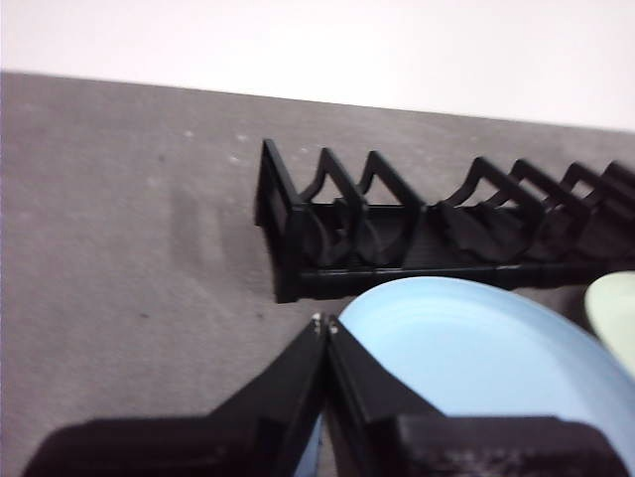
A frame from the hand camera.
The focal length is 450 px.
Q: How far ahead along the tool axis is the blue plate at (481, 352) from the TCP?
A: 0.157m
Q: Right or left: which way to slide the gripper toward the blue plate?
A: right
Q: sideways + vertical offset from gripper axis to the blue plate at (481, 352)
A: right: 0.111m, down: 0.115m
